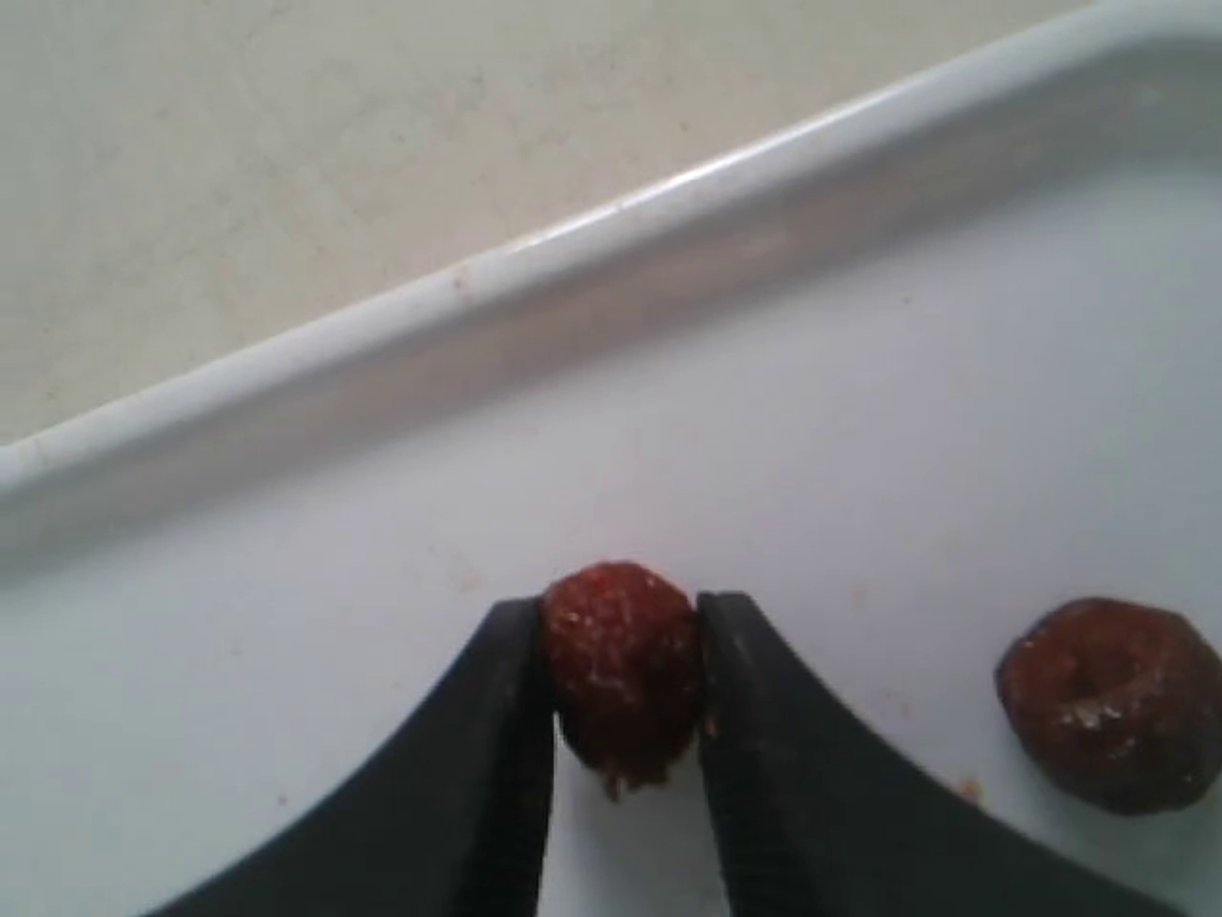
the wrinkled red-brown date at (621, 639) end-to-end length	25 mm
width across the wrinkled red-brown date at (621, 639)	17 mm
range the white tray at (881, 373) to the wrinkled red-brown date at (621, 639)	52 mm
